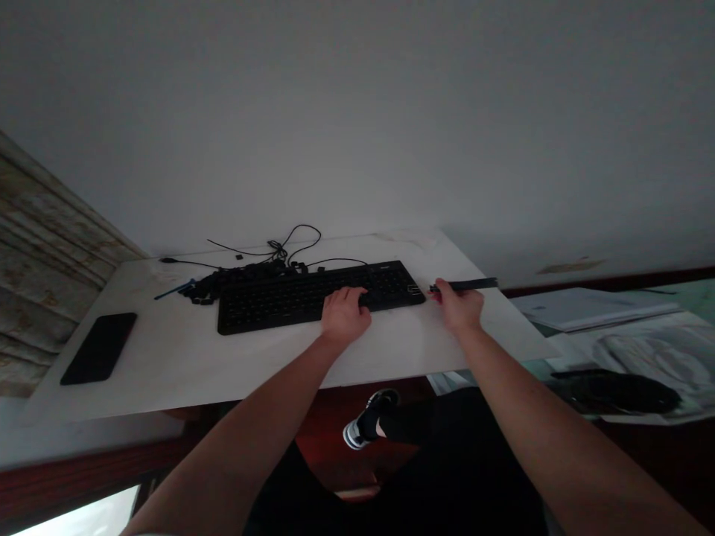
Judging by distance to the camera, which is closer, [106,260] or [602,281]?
[106,260]

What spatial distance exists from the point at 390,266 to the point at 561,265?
88.0 centimetres

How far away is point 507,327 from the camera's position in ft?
1.629

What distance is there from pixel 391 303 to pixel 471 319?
0.438 feet

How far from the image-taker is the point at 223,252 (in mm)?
560

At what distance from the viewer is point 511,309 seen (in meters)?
0.515

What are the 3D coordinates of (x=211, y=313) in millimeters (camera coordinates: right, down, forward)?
(-301, 125, 436)

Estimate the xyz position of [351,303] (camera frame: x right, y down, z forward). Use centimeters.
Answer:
(-1.4, 8.3, 41.0)

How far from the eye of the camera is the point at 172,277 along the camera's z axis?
1.590 feet

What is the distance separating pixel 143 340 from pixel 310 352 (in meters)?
0.344

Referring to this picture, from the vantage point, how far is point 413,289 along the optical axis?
1.697 ft

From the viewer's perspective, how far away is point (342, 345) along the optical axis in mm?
373

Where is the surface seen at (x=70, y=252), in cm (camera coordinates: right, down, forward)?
(-57.0, -4.1, 36.9)

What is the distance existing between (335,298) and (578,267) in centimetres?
111.5

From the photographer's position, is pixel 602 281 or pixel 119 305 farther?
pixel 602 281

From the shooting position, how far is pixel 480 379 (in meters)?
0.366

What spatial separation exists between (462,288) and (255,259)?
45.8 cm

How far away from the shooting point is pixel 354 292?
16.62 inches

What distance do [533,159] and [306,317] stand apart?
1.082 meters

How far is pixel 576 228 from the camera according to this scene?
42.31 inches
